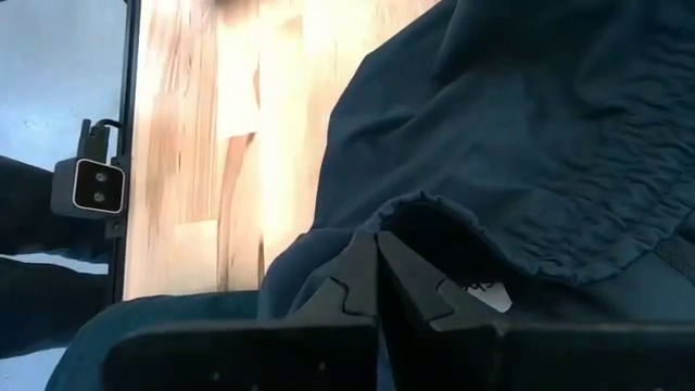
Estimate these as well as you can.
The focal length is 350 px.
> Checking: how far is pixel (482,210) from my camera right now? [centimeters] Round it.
The depth is 20 cm.
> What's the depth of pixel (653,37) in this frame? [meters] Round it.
Maybe 0.21 m.
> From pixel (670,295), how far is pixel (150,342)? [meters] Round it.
Approximately 0.23 m.
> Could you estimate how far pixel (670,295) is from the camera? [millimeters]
That's 170 mm.
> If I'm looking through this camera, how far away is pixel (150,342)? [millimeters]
Somewhere near 35 mm.
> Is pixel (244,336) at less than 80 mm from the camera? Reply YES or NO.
YES
